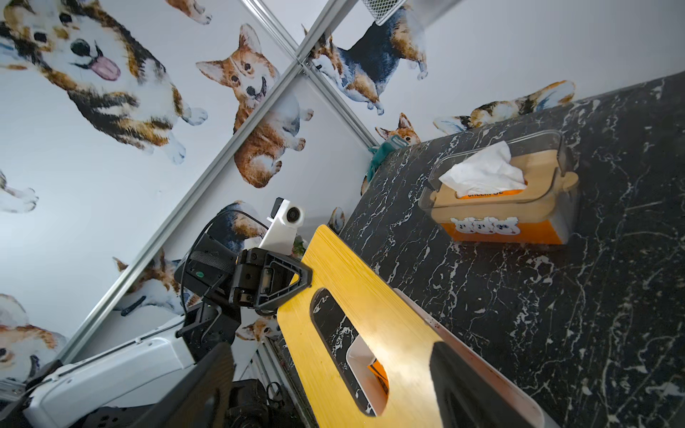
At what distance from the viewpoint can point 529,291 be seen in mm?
327

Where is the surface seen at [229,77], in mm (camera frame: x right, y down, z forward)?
(-298, -376, 693)

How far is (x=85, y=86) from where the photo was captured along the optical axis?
55.2 centimetres

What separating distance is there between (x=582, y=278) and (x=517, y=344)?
0.360 feet

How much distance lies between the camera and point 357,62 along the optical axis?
69.3cm

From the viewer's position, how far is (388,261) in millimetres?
562

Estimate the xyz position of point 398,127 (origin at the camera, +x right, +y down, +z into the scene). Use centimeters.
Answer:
(21.8, -27.8, 79.2)

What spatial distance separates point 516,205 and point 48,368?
68.9 cm

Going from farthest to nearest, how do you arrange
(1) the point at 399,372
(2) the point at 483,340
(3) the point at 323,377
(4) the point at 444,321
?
1. (4) the point at 444,321
2. (2) the point at 483,340
3. (3) the point at 323,377
4. (1) the point at 399,372

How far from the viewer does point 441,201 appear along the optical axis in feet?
1.411

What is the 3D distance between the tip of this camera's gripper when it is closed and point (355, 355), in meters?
0.319

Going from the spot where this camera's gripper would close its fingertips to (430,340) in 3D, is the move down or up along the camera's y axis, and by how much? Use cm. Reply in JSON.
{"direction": "down", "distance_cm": 2.7}

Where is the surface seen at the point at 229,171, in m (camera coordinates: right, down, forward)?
(-0.299, -0.123, 0.698)

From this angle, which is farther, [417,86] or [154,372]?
[417,86]

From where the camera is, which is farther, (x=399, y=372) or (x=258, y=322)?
(x=258, y=322)

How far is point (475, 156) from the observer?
1.188ft

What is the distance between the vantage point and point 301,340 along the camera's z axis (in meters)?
0.257

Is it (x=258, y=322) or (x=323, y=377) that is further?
(x=258, y=322)

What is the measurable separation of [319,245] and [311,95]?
671 millimetres

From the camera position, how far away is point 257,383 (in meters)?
0.466

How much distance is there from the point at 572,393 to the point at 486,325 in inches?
4.01

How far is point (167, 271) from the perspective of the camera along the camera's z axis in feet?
2.079

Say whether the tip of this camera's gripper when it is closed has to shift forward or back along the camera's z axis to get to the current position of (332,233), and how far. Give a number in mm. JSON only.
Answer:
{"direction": "forward", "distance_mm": 185}

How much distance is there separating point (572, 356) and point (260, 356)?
2.326 ft

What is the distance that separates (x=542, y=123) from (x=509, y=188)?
240 millimetres

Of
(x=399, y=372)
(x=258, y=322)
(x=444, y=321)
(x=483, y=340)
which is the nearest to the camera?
(x=399, y=372)

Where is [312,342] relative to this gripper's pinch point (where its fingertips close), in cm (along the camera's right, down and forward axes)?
(-2.1, 6.9, 14.8)
